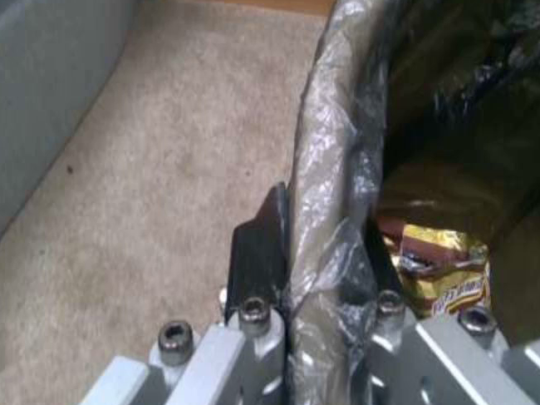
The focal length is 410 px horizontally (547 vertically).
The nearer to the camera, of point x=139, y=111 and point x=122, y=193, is point x=122, y=193.
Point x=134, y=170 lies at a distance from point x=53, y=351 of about 22.9 cm.
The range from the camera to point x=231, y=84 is 73.2 cm.
